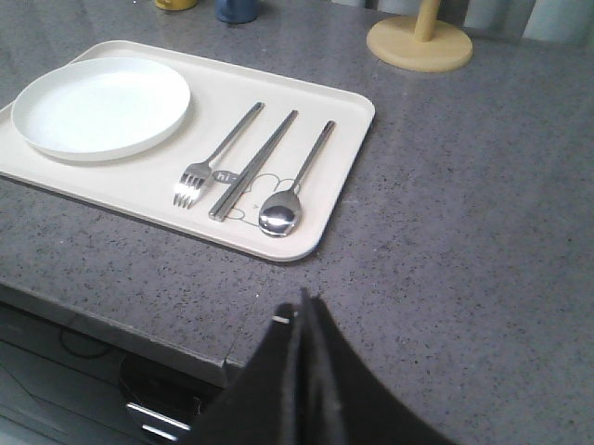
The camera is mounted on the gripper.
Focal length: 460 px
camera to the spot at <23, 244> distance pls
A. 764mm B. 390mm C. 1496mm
B
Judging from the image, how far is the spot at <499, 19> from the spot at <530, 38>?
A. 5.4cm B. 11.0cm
A
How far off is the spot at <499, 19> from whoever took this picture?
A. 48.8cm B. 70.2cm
B
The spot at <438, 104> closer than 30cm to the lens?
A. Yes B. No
B
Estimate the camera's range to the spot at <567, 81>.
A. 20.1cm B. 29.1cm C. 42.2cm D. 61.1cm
D
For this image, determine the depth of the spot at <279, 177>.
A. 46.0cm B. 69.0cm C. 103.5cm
A
